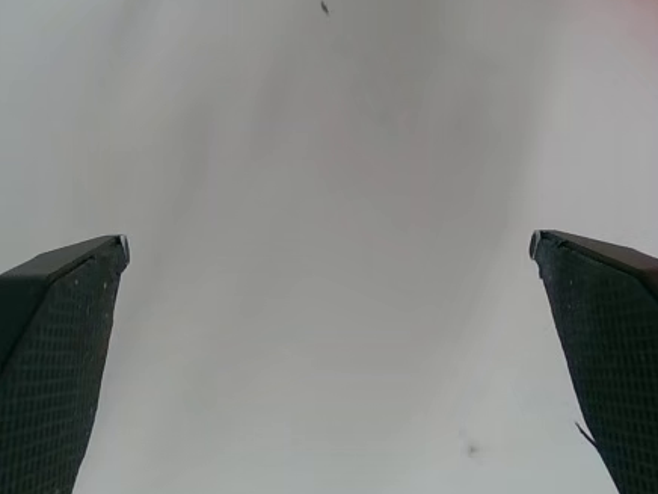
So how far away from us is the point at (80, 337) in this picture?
Approx. 8.1 centimeters

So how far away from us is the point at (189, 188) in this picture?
Approx. 18.1 centimeters

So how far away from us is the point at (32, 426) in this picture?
Approx. 6.7 centimeters

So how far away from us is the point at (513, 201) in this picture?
Approx. 17.4 centimeters

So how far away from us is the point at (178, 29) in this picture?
Approx. 19.4 centimeters

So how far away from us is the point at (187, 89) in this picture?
Approx. 19.0 centimeters

